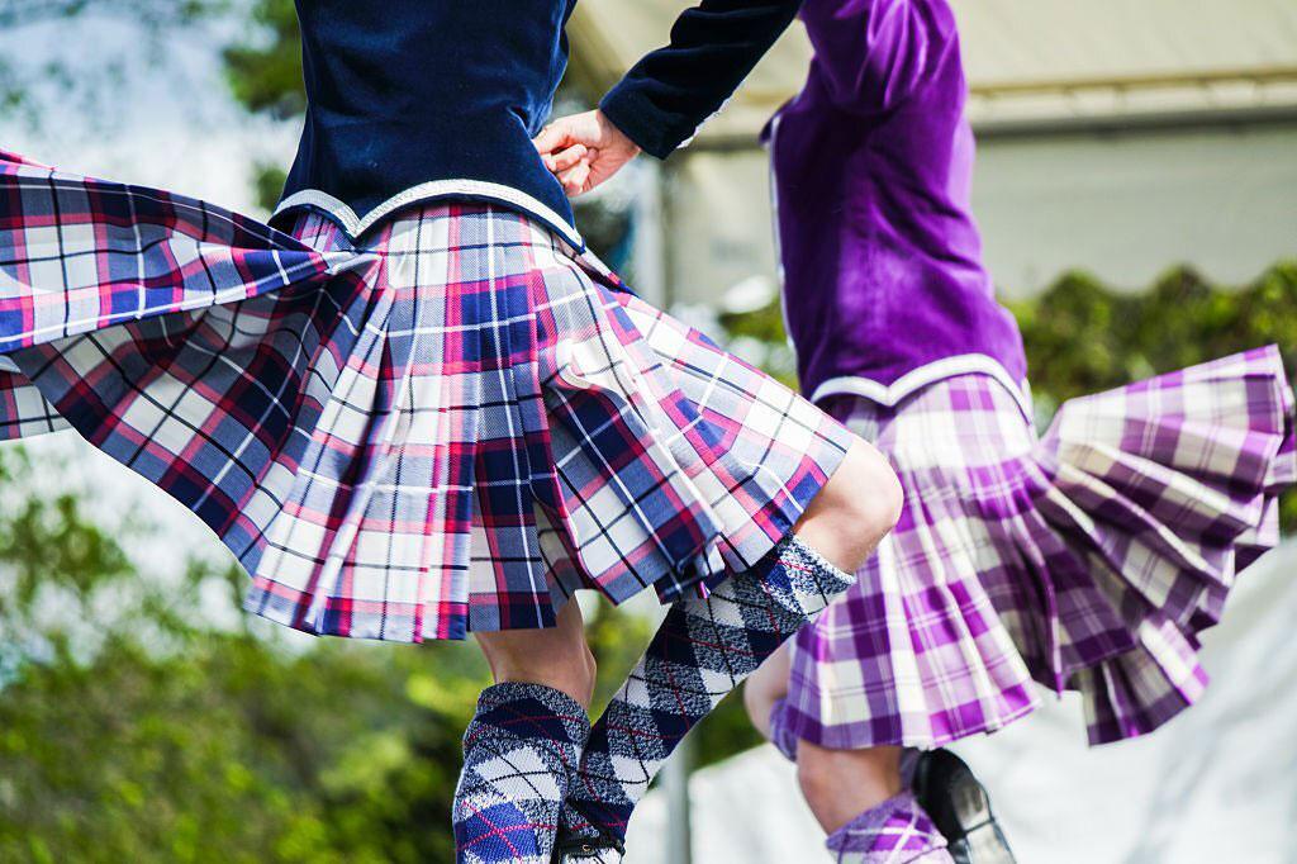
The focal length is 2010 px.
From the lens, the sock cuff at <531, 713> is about one hundred seventy-six centimetres away.
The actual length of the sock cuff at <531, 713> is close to ten centimetres.
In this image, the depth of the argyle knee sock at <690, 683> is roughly one hundred seventy-six centimetres.
